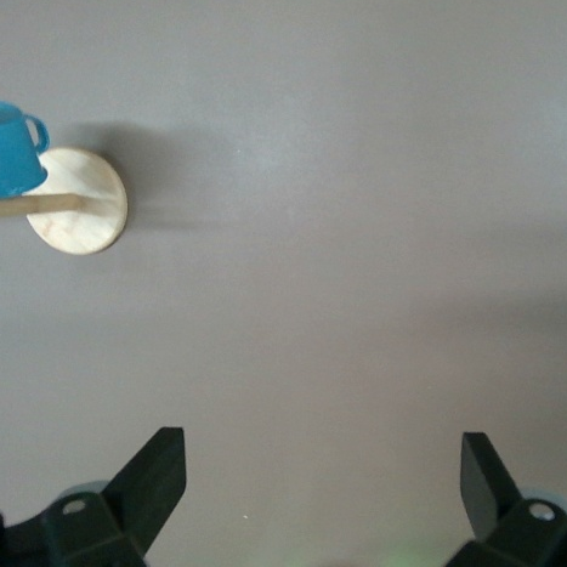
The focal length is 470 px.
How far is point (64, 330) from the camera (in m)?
0.625
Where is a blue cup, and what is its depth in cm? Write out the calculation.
Position in the image: (0, 153)
Endpoints: (5, 102), (5, 197)
Apparent size = 197 - 102 = 95 px
Actual size ~ 8.9 cm
Distance = focal length * actual size / apparent size = 470 * 8.9 / 95 = 44.0 cm
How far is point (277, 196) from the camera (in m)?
0.567
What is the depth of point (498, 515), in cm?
11.4
